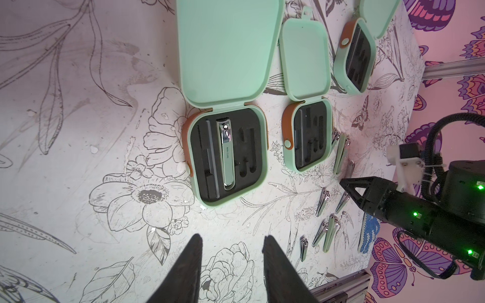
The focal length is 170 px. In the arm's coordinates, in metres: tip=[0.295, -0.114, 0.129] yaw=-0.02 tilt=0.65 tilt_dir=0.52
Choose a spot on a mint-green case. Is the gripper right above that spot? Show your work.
Mint-green case: at (228, 32)
Spot straight below the gripper: (176, 181)
Offset right in the picture ≈ 0.039 m
Offset up in the picture ≈ 0.139 m
Picture right, in the arm's axes = (cos(yaw), sin(yaw)) = (cos(-0.02), sin(-0.02)) = (1.000, -0.020)
Picture up, in the arm's axes = (-sin(yaw), cos(yaw)) = (0.020, 1.000)
Move = offset right × picture right + offset up × picture up = 0.039 × (1.000, -0.020) + 0.139 × (0.020, 1.000) = (0.042, 0.138) m
New position = tip + move = (0.295, -0.114) + (0.042, 0.138) = (0.337, 0.024) m
Distance to move = √(0.042² + 0.138²) = 0.144 m
Lined up (within 0.02 m)? 0.144 ≥ 0.02, so no
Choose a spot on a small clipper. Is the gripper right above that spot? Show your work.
Small clipper: at (226, 152)
Spot straight below the gripper: (176, 181)
Offset right in the picture ≈ 0.055 m
Offset up in the picture ≈ 0.029 m
Picture right, in the arm's axes = (cos(yaw), sin(yaw)) = (cos(-0.02), sin(-0.02)) = (1.000, -0.020)
Picture up, in the arm's axes = (-sin(yaw), cos(yaw)) = (0.020, 1.000)
Move = offset right × picture right + offset up × picture up = 0.055 × (1.000, -0.020) + 0.029 × (0.020, 1.000) = (0.056, 0.028) m
New position = tip + move = (0.295, -0.114) + (0.056, 0.028) = (0.351, -0.086) m
Distance to move = √(0.056² + 0.028²) = 0.063 m
Lined up (within 0.02 m)? 0.063 ≥ 0.02, so no
